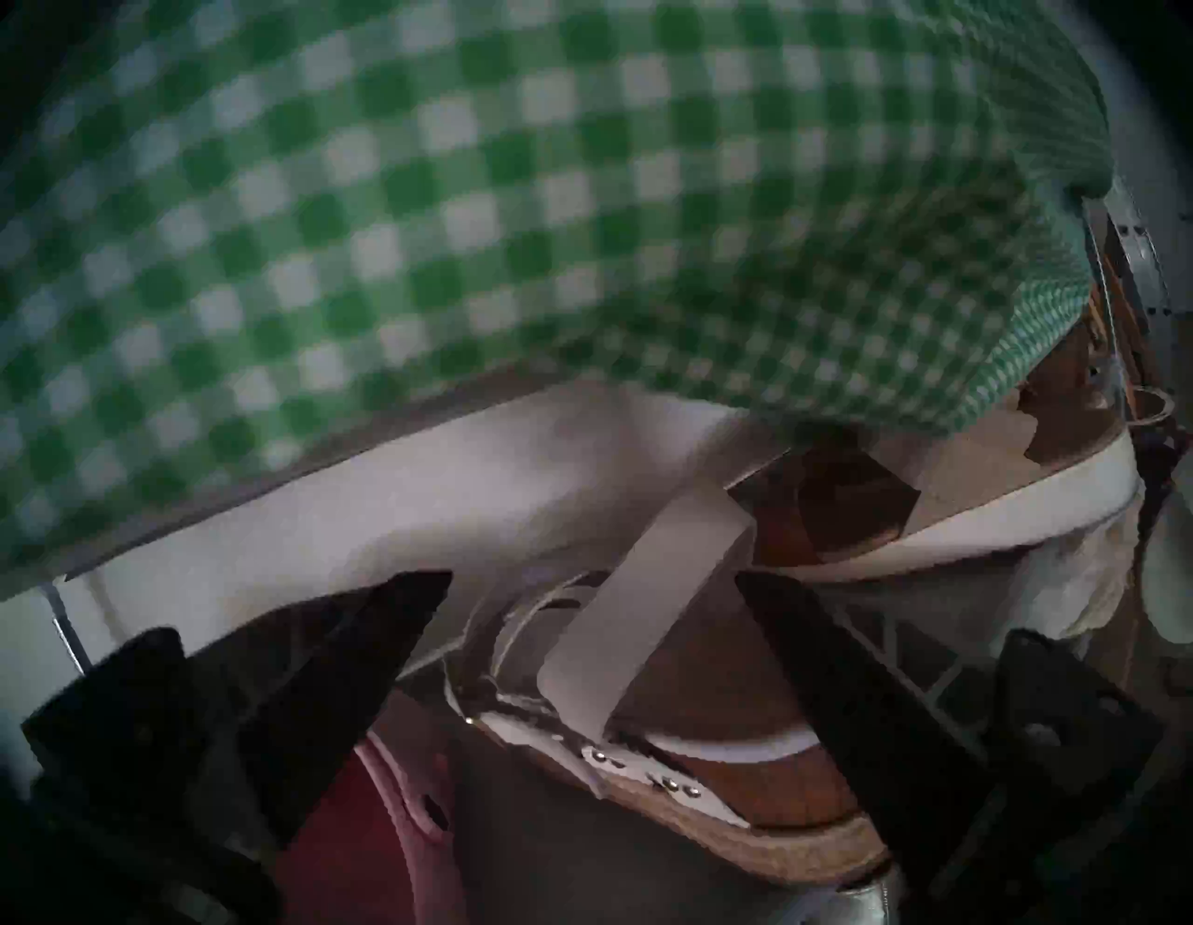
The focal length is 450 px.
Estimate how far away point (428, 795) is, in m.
0.152
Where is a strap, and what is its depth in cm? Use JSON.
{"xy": [702, 531], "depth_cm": 9.9}
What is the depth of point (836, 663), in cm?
7.4
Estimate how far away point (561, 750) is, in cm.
11.2
